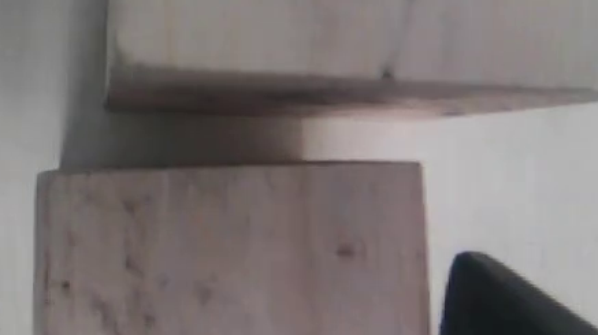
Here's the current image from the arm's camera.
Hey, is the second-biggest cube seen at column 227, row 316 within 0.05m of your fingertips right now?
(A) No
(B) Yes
B
